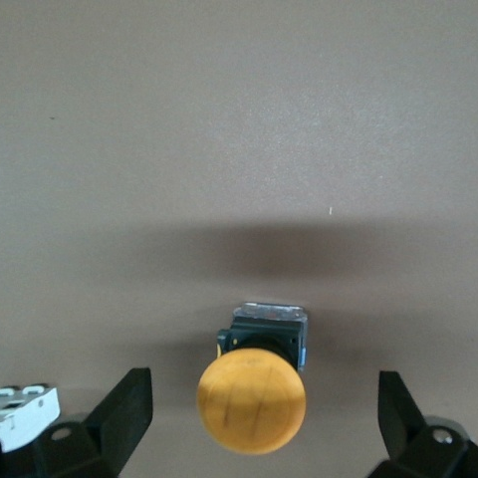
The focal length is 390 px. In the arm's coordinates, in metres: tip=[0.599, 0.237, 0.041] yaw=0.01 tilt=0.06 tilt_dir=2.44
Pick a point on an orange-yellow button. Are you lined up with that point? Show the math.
Orange-yellow button: at (250, 401)
Spot straight below the gripper: (268, 380)
Error right in the picture ≈ -0.004 m
Error up in the picture ≈ 0.006 m (measured in the arm's xy plane; from this camera angle, the point appears below the landing spot)
Picture right, in the arm's axes = (cos(yaw), sin(yaw)) = (cos(0.01), sin(0.01)) = (1.000, 0.010)
Picture up, in the arm's axes = (-sin(yaw), cos(yaw)) = (-0.010, 1.000)
Move = error right × picture right + error up × picture up = -0.004 × (1.000, 0.010) + 0.006 × (-0.010, 1.000) = (-0.004, 0.006) m
Goal = tip + move = (0.599, 0.237) + (-0.004, 0.006) = (0.595, 0.243) m
Distance to move = √((-0.004)² + 0.006²) = 0.007 m
Lined up (within 0.02 m)? 0.007 < 0.02, so yes
